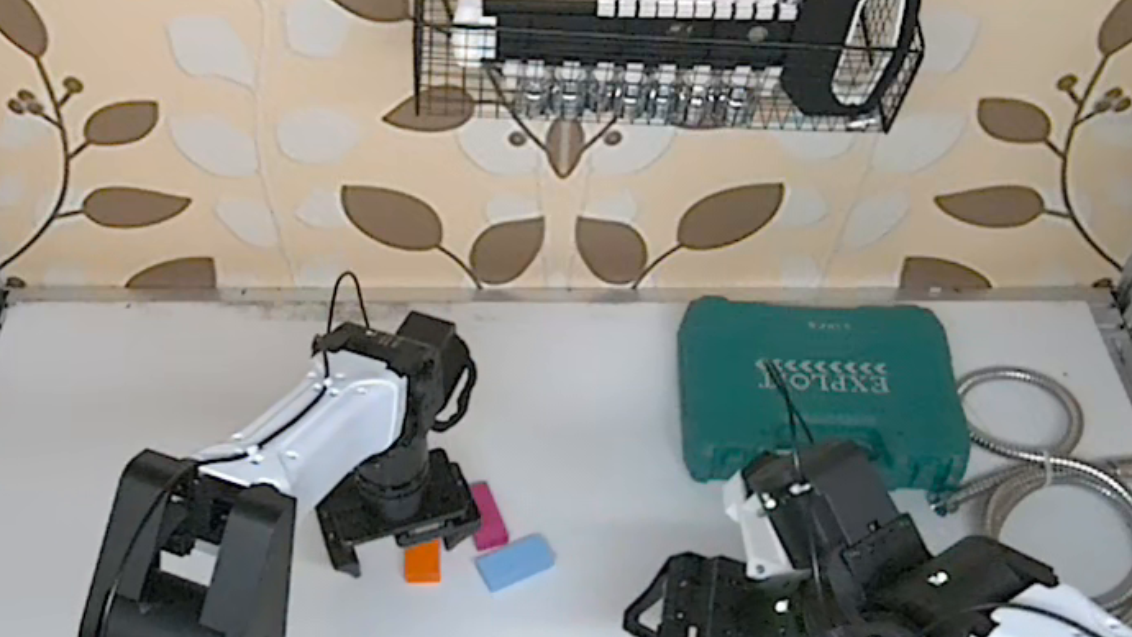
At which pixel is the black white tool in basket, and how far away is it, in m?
(842, 33), 0.854 m
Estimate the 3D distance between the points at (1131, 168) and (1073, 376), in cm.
20.1
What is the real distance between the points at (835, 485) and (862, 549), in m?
0.037
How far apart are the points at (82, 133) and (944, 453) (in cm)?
83.2
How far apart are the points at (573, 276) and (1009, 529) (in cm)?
48.6
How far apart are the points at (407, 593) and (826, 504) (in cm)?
45.1
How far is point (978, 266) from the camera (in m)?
1.248
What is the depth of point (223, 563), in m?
0.612
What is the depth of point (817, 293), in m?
1.263
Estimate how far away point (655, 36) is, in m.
0.845
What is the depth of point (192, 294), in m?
1.259
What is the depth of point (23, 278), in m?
1.273
